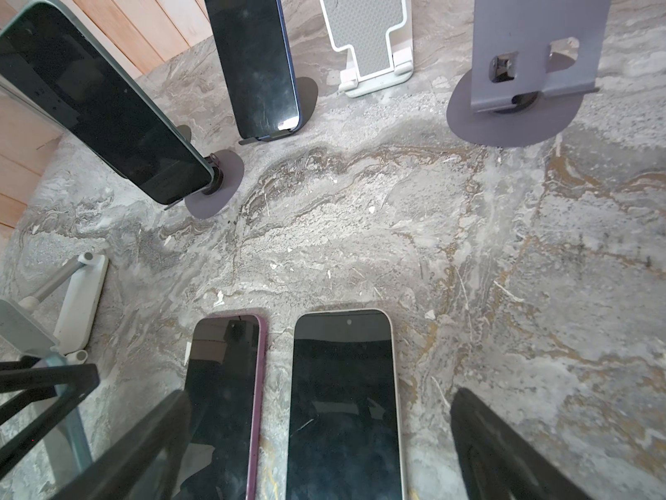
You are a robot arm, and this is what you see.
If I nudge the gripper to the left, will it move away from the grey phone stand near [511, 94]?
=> yes
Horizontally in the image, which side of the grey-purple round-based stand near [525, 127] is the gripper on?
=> left
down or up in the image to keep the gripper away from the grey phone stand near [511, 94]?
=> down
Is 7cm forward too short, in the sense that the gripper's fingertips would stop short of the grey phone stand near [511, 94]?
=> yes
